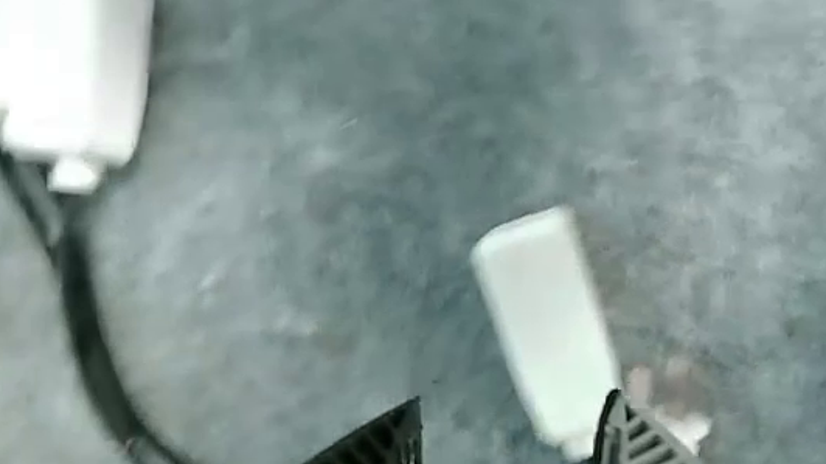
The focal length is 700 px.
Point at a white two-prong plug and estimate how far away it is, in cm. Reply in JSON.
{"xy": [541, 329], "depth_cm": 17.1}
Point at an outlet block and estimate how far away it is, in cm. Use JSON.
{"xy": [64, 53], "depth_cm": 17.8}
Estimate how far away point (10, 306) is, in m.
0.218
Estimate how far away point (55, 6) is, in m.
0.176
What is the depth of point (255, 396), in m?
0.201
